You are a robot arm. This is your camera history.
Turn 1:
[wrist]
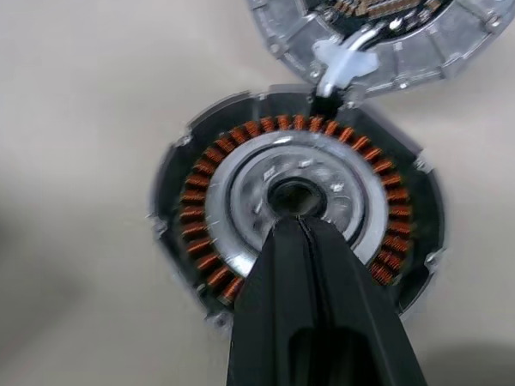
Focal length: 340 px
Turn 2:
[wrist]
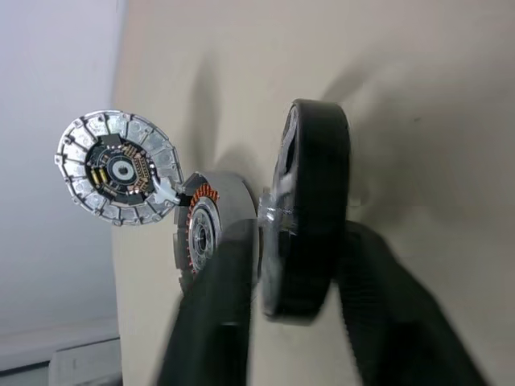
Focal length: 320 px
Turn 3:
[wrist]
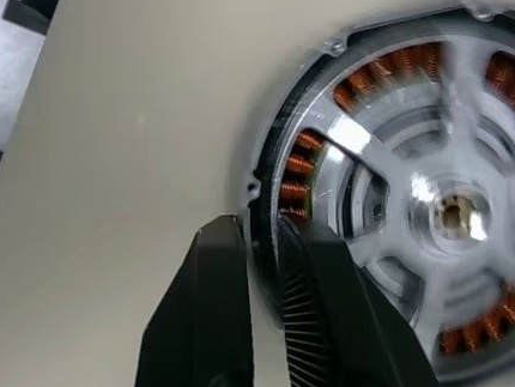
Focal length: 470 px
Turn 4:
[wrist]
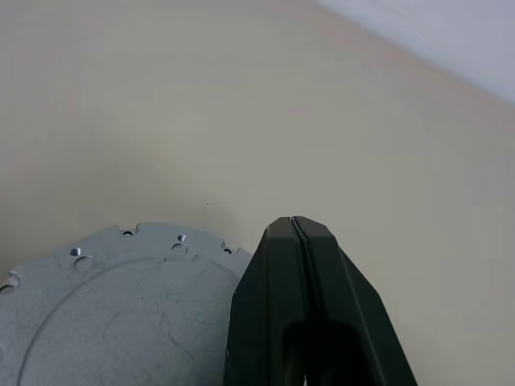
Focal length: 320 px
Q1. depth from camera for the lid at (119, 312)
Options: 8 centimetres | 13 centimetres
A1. 8 centimetres

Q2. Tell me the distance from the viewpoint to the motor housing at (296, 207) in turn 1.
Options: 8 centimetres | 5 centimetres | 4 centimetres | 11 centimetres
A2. 11 centimetres

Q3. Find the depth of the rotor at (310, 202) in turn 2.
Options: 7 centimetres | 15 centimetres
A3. 7 centimetres

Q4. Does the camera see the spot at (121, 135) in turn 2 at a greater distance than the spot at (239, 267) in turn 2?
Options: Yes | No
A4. Yes

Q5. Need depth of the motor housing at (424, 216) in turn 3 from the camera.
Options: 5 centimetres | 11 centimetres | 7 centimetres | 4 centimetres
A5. 11 centimetres

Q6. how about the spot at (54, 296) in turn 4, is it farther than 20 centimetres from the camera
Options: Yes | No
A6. No

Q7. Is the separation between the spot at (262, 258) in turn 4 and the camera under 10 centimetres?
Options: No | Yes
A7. Yes

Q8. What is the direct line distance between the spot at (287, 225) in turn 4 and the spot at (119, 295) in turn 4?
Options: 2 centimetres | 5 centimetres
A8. 5 centimetres

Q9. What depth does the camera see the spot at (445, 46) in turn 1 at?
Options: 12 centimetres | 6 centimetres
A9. 12 centimetres

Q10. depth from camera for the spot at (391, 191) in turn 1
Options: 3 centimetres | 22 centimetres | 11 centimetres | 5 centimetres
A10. 11 centimetres

